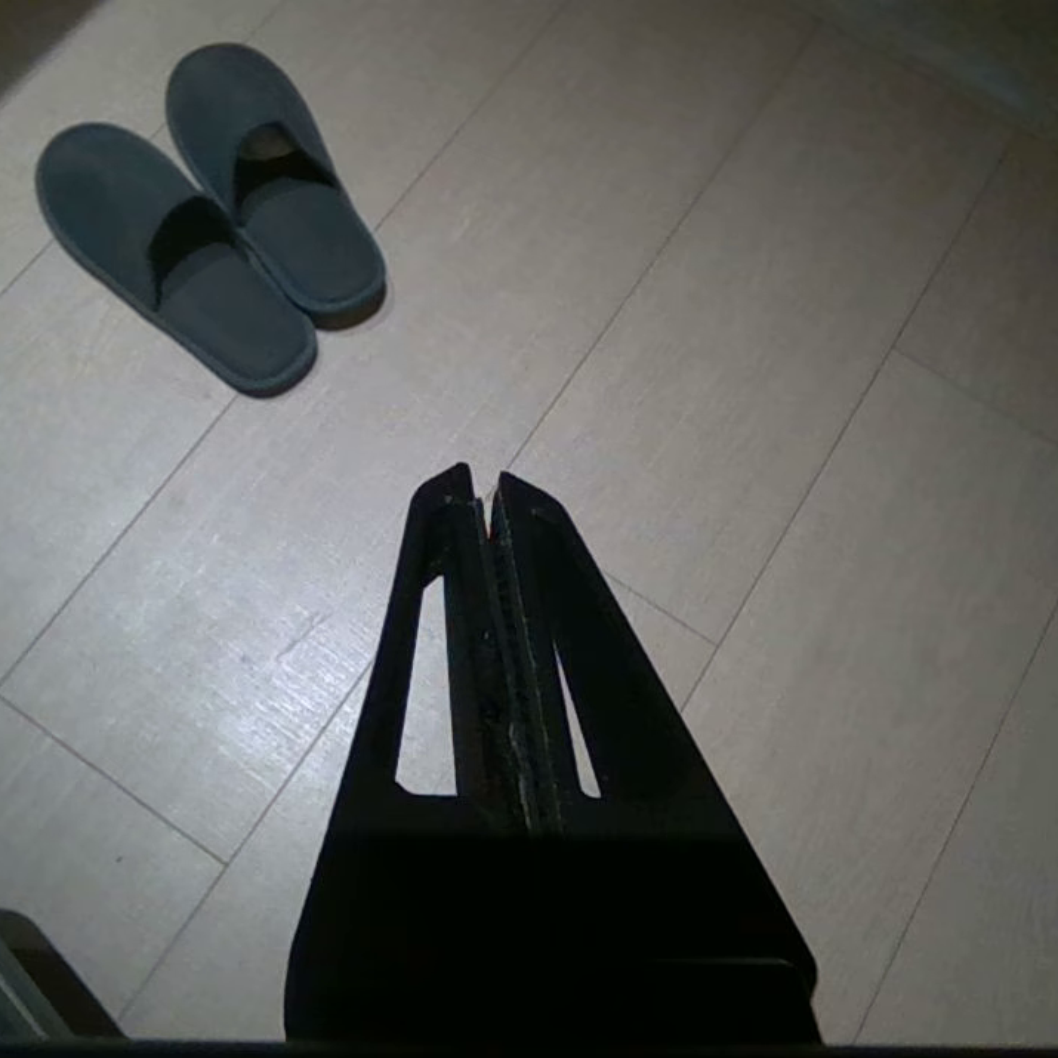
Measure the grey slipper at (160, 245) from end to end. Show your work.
True size ≈ 27.7 cm
Edge pixels: (51, 140), (298, 379)
Size in pixels = √((298 - 51)² + (379 - 140)²) = 344 px
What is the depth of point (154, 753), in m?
0.64
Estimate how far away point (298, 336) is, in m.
0.72
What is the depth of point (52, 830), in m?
0.62
